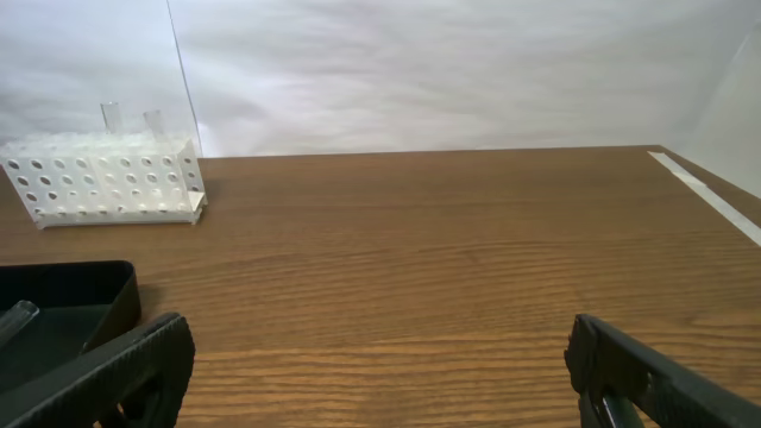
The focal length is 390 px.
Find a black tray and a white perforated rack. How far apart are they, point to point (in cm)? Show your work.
Black tray: pixel (83, 293), depth: about 32.8 cm
White perforated rack: pixel (93, 178), depth: about 41.7 cm
Offset in the image plane: about 12.1 cm
Depth offset = 41.7 - 32.8 = 8.9 cm
Straight-line distance = sqrt(offset in the image plane^2 + depth offset^2) = sqrt(12.1^2 + 8.9^2) = 15.0 cm
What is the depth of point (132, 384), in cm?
7.4
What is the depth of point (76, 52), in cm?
51.6
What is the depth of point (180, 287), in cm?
36.2
